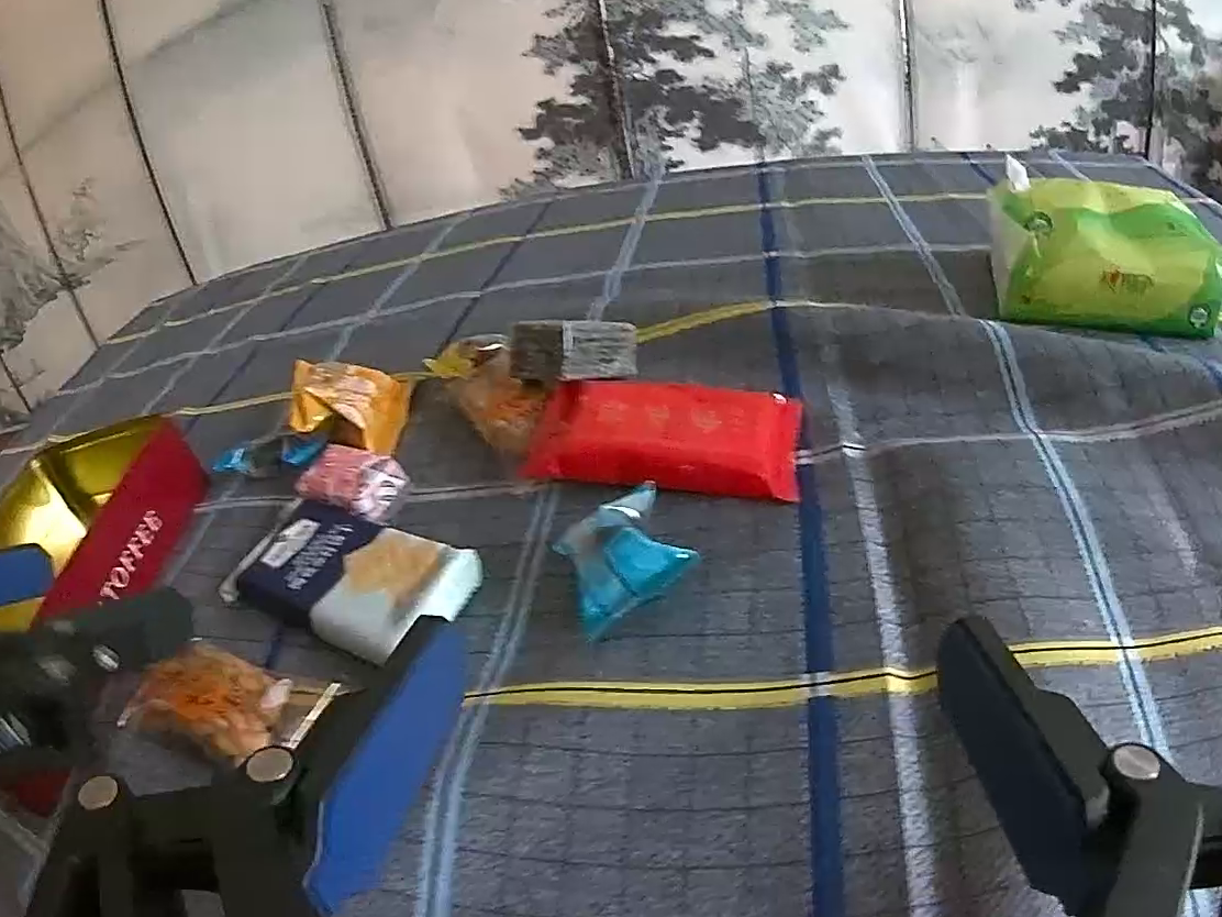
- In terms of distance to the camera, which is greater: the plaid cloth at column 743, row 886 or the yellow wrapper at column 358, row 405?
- the yellow wrapper
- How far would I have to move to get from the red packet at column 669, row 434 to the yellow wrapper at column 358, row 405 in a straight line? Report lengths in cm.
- approximately 17.1 cm
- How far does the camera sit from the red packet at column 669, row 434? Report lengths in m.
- approximately 0.272 m
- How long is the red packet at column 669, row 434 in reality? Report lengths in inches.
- approximately 4.3 in
